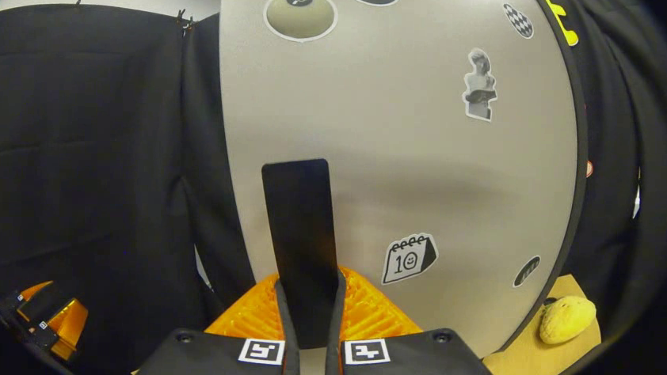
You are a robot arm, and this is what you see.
Question: How long would a straight line from pixel (291,137) to pixel (244,317) be? (in centimetres)
Answer: Roughly 10 centimetres in a straight line.

Question: From where the camera sits, does pixel (362,330) lie nearer than pixel (500,93)? Reply YES or NO.
Answer: YES

Question: what is distance of pixel (291,137) to the camera
(in centimetres)
Answer: Depth: 13 centimetres.

